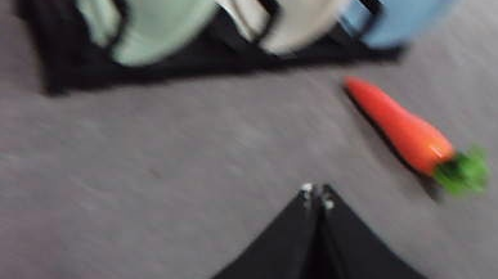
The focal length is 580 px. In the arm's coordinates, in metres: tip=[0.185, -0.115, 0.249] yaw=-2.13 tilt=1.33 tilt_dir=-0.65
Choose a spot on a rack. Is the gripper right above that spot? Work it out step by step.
Rack: pixel (73, 63)
Spot straight below the gripper: below the image
Offset right in the image ≈ -0.128 m
Offset up in the image ≈ 0.299 m
Image right, in the arm's axes = (cos(yaw), sin(yaw)) = (cos(-2.13), sin(-2.13)) = (-0.531, -0.848)
Image up, in the arm's axes = (-sin(yaw), cos(yaw)) = (0.848, -0.531)
Move = offset right × image right + offset up × image up = -0.128 × (-0.531, -0.848) + 0.299 × (0.848, -0.531) = (0.322, -0.050) m
Goal = tip + move = (0.185, -0.115) + (0.322, -0.050) = (0.507, -0.165) m
Length of the move = √(0.322² + (-0.050)²) = 0.326 m
Lined up (within 0.02 m)? 0.326 ≥ 0.02, so no
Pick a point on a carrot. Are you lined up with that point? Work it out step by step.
Carrot: pixel (417, 140)
Spot straight below the gripper: below the image
Offset right in the image ≈ 0.178 m
Offset up in the image ≈ 0.325 m
Image right, in the arm's axes = (cos(yaw), sin(yaw)) = (cos(-2.13), sin(-2.13)) = (-0.531, -0.848)
Image up, in the arm's axes = (-sin(yaw), cos(yaw)) = (0.848, -0.531)
Move = offset right × image right + offset up × image up = 0.178 × (-0.531, -0.848) + 0.325 × (0.848, -0.531) = (0.181, -0.324) m
Goal = tip + move = (0.185, -0.115) + (0.181, -0.324) = (0.366, -0.439) m
Length of the move = √(0.181² + (-0.324)²) = 0.371 m
Lined up (within 0.02 m)? 0.371 ≥ 0.02, so no
